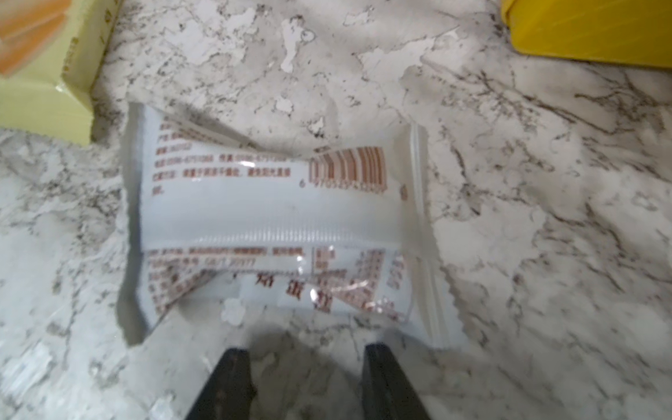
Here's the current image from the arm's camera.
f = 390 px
Depth reading at the spot at pixel (555, 331)? Tell me briefly.
Looks like 11.6 cm.
Along the viewing direction, how far away is the spot at pixel (170, 161)? Tell me briefly.
Depth: 9.4 cm.
I'd like the distance from the camera to the spot at pixel (15, 101). Tell me briefly.
The spot at pixel (15, 101) sits about 10.1 cm away.
How far is the spot at pixel (14, 358) to the spot at pixel (616, 365)? Tell me briefly.
About 15.9 cm.
Give the depth of the spot at pixel (14, 358) relative to the camera. Tell me briefly.
It's roughly 10.2 cm from the lens.
At what distance from the camera does the spot at pixel (655, 47) appear? Tell me briefly.
It's about 11.6 cm away.
From where the camera stands, is the spot at pixel (179, 195) or the spot at pixel (616, 365) closer? Tell me briefly.
The spot at pixel (179, 195), by the look of it.
Give the 3D distance separating the spot at pixel (170, 161) and the spot at pixel (555, 331). Tell me briefly.
It's about 11.1 cm.
